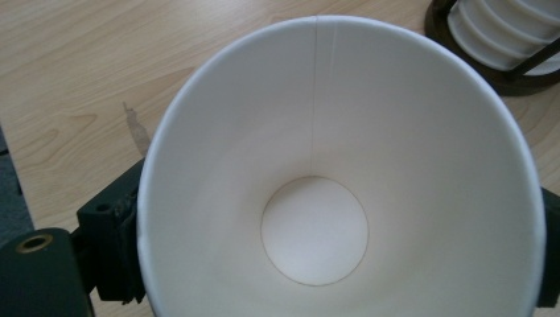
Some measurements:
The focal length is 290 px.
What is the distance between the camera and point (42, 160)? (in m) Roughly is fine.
0.18 metres.
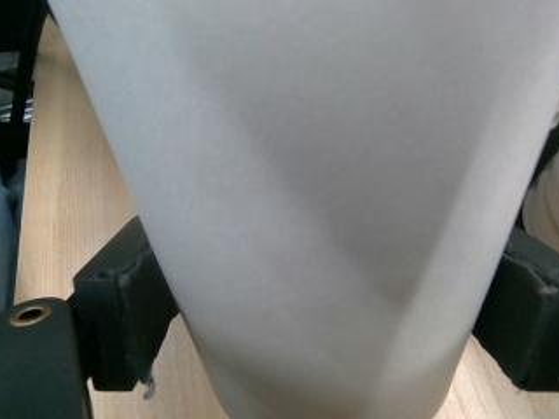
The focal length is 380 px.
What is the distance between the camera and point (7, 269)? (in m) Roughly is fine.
0.22 metres.
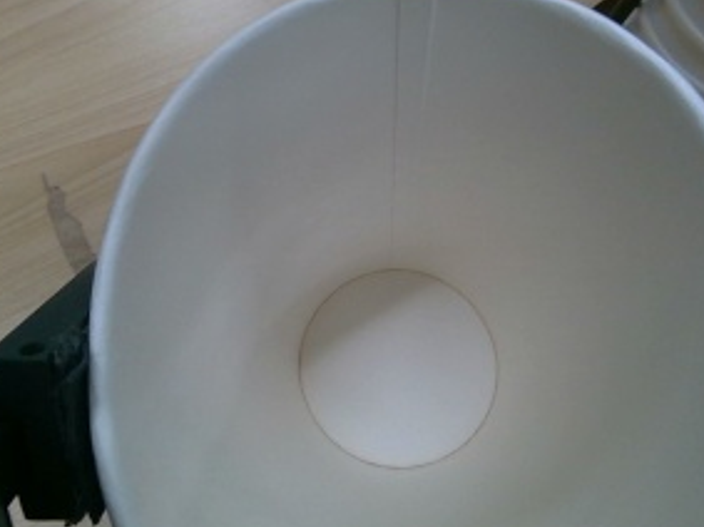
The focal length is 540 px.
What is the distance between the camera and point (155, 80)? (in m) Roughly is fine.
0.22 metres.
